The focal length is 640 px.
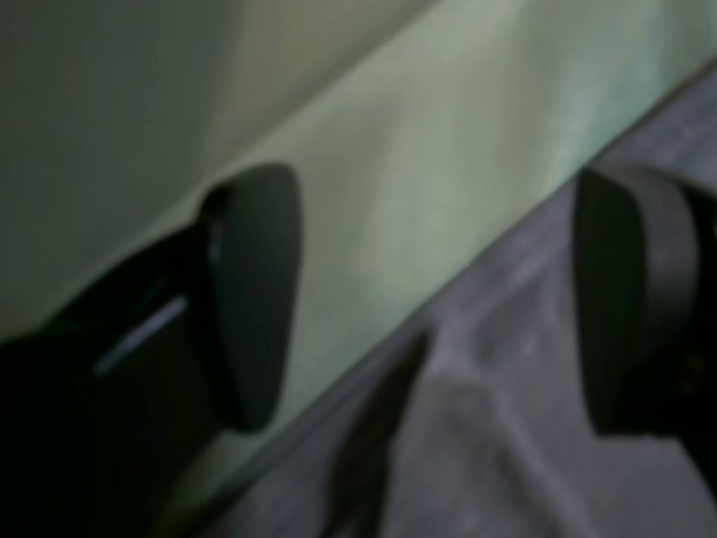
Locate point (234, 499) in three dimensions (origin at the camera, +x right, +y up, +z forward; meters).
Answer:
(-0.038, -0.073, 0.211)

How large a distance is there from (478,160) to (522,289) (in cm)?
4.9

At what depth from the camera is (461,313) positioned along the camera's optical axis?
22.1cm

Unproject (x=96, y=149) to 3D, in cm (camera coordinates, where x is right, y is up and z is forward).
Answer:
(-8.5, 4.0, 22.3)

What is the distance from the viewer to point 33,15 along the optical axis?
228 millimetres

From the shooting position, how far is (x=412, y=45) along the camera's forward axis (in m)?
0.230

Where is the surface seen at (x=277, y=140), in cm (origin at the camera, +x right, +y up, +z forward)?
(-2.7, 4.5, 22.5)

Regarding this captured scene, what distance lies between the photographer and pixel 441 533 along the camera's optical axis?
0.211 m

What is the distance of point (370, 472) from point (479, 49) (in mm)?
154

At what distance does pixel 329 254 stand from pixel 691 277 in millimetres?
154

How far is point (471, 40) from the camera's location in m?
0.231

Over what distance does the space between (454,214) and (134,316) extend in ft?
0.524

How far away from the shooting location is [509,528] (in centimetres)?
21.2

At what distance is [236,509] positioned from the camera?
0.211 m

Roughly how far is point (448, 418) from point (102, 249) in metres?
0.126

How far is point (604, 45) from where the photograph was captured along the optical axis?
0.232 metres

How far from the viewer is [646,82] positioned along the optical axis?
231mm
